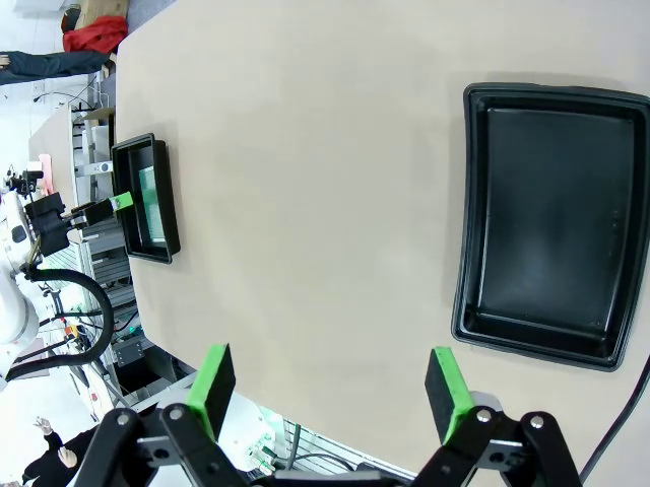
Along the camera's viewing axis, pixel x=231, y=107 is 0.389 meters out.
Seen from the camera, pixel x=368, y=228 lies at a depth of 0.325 meters.
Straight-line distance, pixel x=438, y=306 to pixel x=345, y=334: 0.108 meters.
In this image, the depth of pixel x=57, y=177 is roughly 1.333 meters.
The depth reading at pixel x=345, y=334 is 0.369 meters.
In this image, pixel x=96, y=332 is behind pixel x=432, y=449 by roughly 1.044 meters.
